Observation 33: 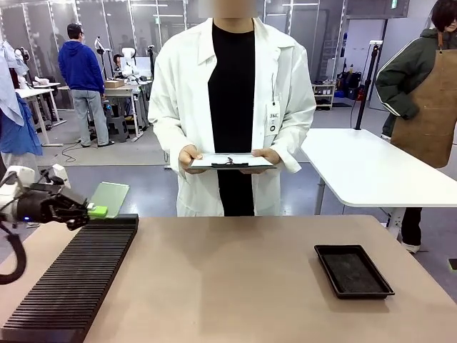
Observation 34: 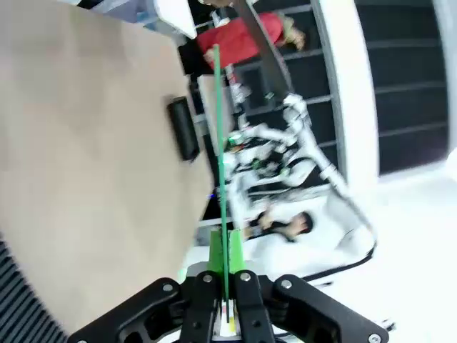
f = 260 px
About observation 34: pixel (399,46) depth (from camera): 3.69 m
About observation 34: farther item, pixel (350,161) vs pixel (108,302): Pixel (350,161)
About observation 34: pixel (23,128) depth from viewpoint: 0.22 m
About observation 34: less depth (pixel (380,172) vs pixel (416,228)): Pixel (416,228)
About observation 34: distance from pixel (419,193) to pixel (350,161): 1.58 m
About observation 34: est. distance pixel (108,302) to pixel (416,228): 4.38 m
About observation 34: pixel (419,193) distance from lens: 3.95 m
